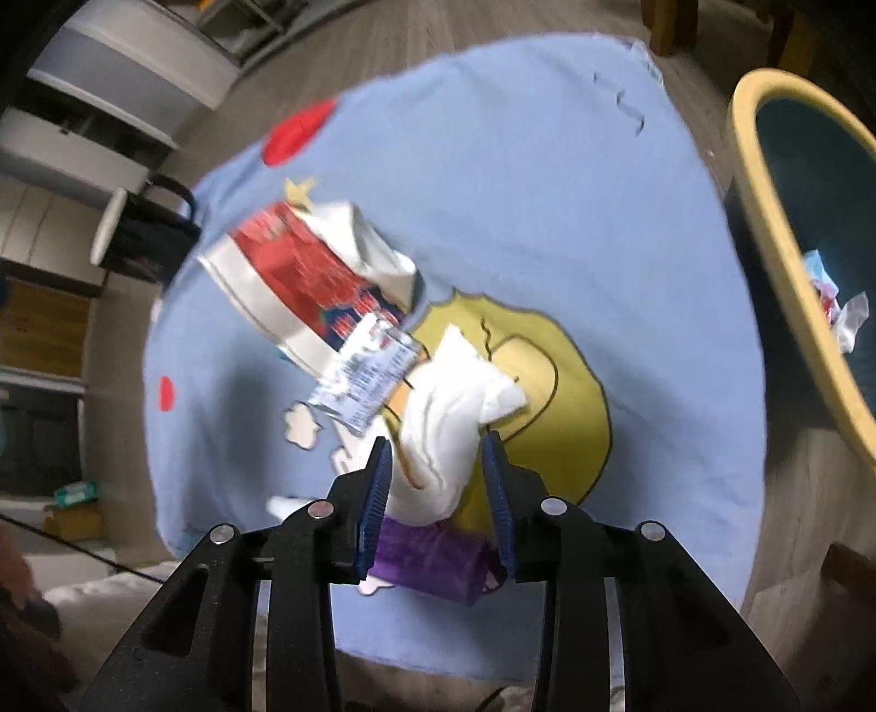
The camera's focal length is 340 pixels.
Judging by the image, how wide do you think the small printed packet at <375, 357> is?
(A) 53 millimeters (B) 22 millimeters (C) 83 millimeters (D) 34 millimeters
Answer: D
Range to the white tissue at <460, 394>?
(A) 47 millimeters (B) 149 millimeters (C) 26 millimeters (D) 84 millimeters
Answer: B
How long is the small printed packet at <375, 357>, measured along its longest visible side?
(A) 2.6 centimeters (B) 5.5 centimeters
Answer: B
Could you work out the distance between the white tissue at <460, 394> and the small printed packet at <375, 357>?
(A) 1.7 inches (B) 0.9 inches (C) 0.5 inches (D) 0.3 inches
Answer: A
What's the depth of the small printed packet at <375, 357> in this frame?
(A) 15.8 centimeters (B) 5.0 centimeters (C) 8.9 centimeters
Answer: A
